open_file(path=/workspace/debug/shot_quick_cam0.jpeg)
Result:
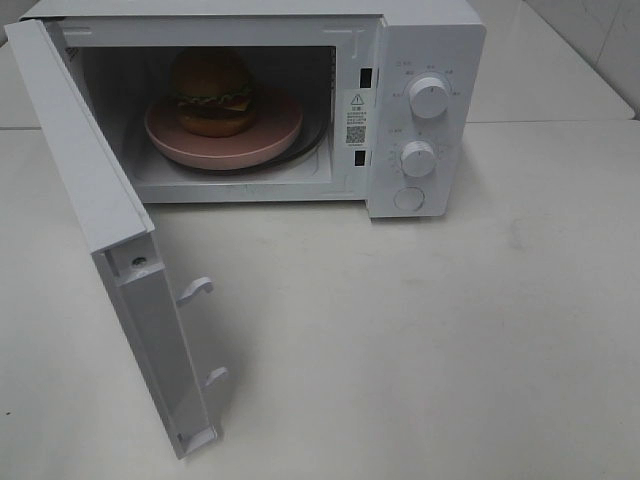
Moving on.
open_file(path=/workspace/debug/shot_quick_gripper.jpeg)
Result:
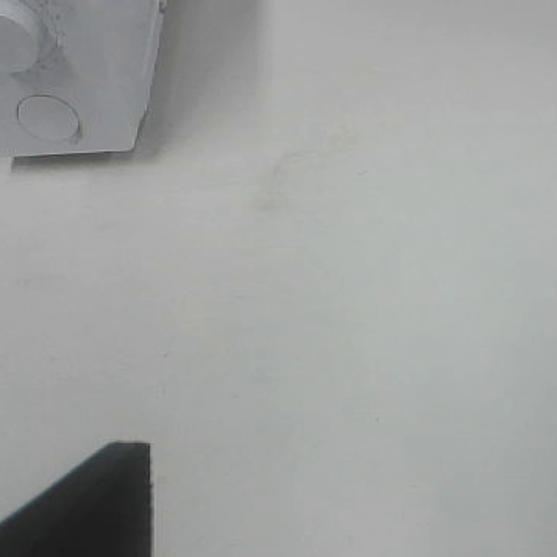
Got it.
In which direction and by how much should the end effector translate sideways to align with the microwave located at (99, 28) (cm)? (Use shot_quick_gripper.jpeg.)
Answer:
15.0 to the left
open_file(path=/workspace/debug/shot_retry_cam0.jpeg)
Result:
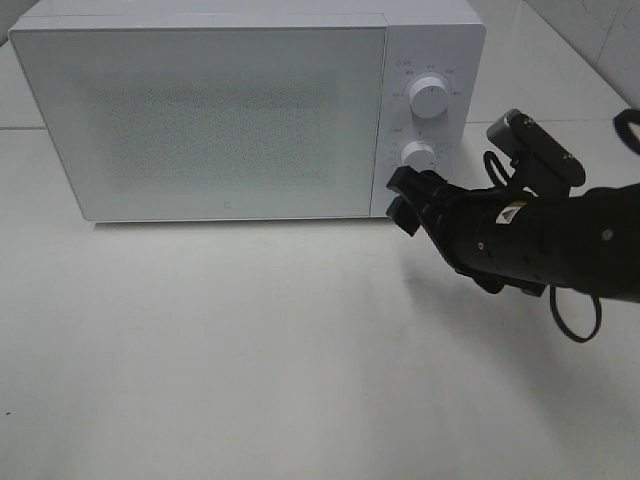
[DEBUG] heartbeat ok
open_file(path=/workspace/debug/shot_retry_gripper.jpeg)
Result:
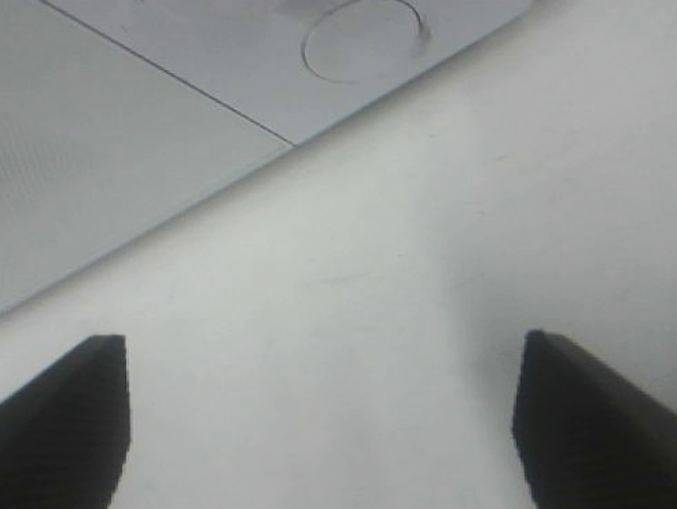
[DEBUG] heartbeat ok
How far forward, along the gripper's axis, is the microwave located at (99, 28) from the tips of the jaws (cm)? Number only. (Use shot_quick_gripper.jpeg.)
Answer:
36.9
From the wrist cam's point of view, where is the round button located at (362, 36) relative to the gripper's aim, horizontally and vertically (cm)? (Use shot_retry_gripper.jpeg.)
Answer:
1.4 to the right, 4.7 up
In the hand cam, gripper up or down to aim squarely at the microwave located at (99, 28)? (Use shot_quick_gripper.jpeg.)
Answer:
up
